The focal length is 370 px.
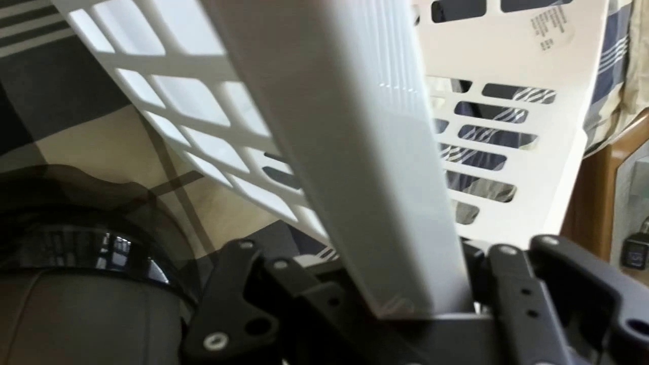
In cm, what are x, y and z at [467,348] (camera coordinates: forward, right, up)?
(8.5, 3.2, -3.8)

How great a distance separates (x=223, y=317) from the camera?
0.310 ft

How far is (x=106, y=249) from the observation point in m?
0.28

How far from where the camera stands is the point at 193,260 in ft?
1.20

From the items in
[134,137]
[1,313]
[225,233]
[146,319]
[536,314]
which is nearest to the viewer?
[536,314]

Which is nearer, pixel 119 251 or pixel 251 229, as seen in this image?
pixel 119 251

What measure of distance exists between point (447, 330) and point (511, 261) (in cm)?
4.6

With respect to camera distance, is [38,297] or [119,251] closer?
[38,297]

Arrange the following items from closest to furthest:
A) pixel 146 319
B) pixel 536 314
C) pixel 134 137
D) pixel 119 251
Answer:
pixel 536 314 < pixel 146 319 < pixel 119 251 < pixel 134 137

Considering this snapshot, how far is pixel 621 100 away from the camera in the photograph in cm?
89.4

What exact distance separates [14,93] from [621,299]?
1.180 ft

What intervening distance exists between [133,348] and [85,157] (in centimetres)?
16.4

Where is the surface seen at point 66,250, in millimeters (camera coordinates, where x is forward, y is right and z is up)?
(257, -180, -45)

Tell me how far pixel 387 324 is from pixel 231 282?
0.158ft

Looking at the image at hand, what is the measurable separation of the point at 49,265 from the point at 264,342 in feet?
0.73

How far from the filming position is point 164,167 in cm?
33.9

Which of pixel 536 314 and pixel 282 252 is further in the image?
pixel 282 252

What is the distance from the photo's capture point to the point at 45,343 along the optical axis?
0.20 meters

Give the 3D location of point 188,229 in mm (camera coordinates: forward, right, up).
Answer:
(364, -135, -43)

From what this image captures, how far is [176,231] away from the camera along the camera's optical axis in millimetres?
352

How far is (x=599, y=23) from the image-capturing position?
0.899 feet

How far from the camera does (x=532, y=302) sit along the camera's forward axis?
9.2 centimetres
